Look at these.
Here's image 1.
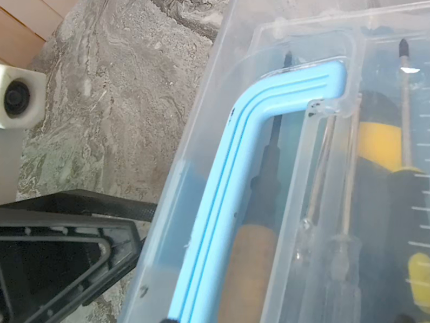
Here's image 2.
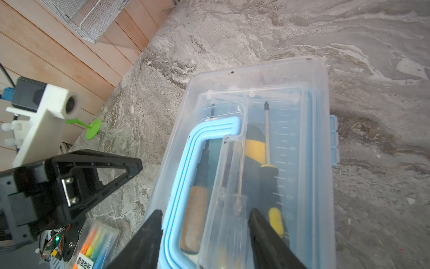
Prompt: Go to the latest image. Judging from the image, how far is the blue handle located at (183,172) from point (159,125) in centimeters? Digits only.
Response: 25.7

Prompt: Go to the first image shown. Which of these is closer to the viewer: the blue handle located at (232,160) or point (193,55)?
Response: blue handle located at (232,160)

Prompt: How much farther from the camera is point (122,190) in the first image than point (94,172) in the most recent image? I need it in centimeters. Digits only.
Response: 19.9

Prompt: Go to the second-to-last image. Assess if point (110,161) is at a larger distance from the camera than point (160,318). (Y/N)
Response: Y

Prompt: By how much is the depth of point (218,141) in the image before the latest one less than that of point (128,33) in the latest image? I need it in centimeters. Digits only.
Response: 44.5

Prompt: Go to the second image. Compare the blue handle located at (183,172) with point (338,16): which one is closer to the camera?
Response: blue handle located at (183,172)

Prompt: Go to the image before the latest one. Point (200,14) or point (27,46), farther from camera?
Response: point (27,46)

